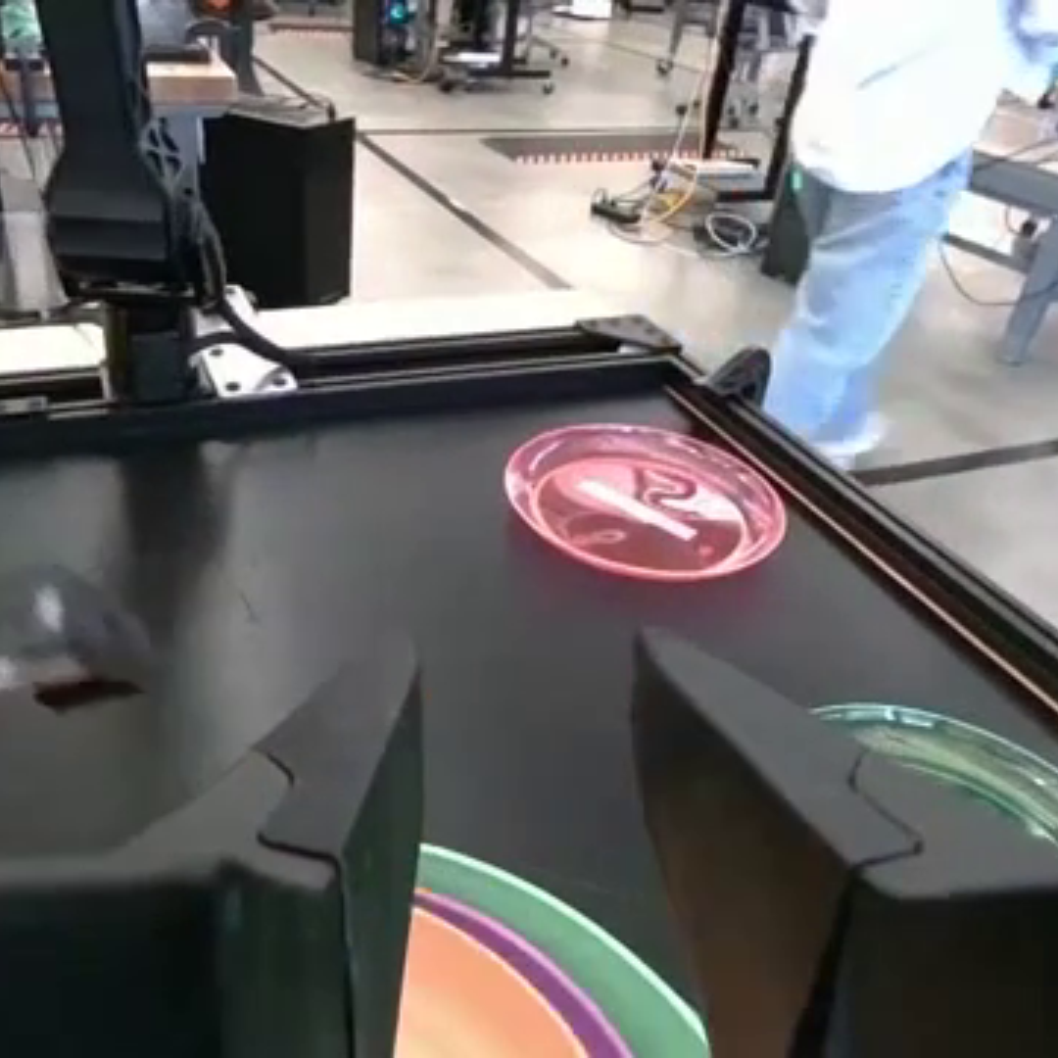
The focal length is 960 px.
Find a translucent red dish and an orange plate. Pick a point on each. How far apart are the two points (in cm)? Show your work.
Translucent red dish: at (630, 495), depth ≈ 55.9 cm
Orange plate: at (474, 1015), depth ≈ 25.9 cm
Offset across the image ≈ 18.6 cm
Depth offset = 55.9 - 25.9 = 30.0 cm
Straight-line distance = √(offset across the image² + depth offset²) = √(18.6² + 30.0²) = 35.3 cm
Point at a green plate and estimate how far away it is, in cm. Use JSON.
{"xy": [650, 1015], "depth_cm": 26.3}
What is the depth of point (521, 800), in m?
0.37
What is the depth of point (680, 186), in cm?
411.9
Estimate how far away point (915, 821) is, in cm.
6.4
